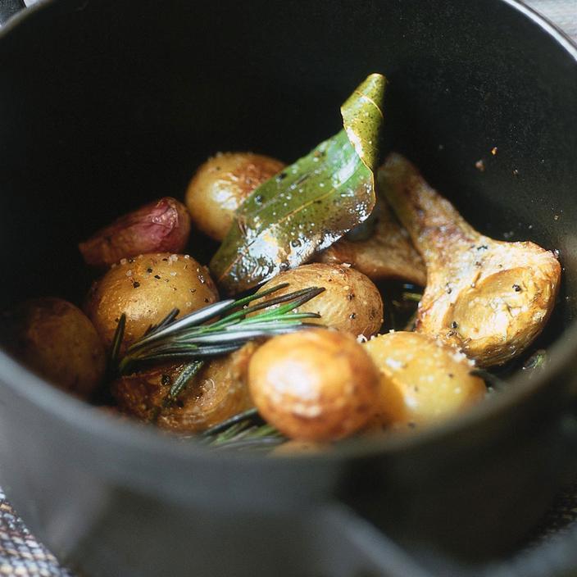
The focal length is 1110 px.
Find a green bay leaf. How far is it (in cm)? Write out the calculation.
Location: (306, 200)
Opposite edges: (224, 292), (385, 80)
Apparent size = √((385 − 224)² + (292 − 80)²) = 266 px
Real size ≈ 7.7 cm
Depth = focal length × real size ÷ apparent size = 1110 × 7.7 ÷ 266 = 32.1 cm
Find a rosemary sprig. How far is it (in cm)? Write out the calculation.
Location: (220, 329)
Opposite edges: (120, 361), (322, 290)
Apparent size = √((322 − 120)² + (361 − 290)²) = 214 px
Real size ≈ 5.5 cm
Depth = focal length × real size ÷ apparent size = 1110 × 5.5 ÷ 214 = 28.5 cm
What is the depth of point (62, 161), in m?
0.326
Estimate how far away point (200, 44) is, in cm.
33.6
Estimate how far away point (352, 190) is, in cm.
31.7
